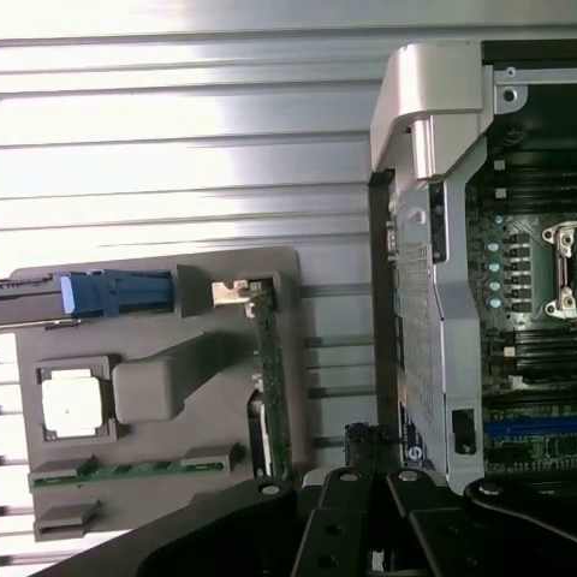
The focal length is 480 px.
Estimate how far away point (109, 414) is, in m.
0.35
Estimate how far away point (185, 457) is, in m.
0.35
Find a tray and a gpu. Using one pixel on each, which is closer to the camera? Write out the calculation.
Tray: pixel (85, 341), depth ≈ 35.7 cm
Gpu: pixel (271, 385), depth ≈ 30.0 cm
Depths: 30.0 < 35.7
Closer to the camera: gpu
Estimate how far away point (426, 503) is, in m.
0.10
